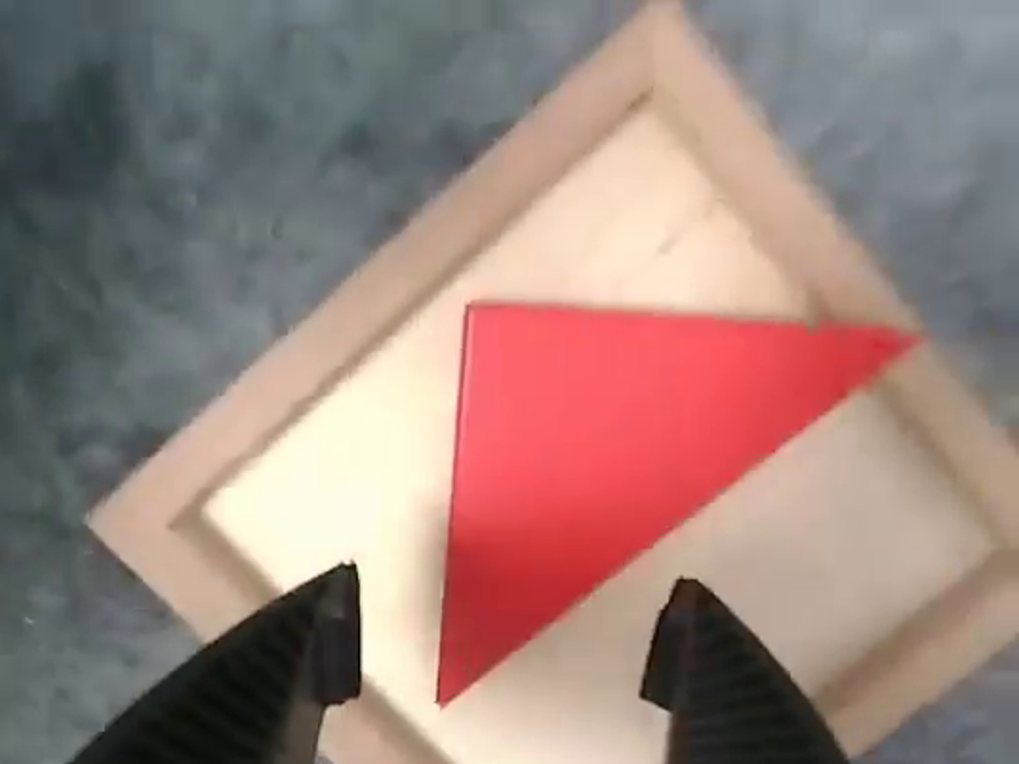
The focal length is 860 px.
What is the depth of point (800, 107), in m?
0.14
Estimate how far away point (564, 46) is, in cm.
13.8
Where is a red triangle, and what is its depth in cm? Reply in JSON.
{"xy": [639, 456], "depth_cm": 14.2}
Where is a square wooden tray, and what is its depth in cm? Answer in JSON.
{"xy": [370, 311], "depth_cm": 13.5}
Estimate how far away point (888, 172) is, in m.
0.14
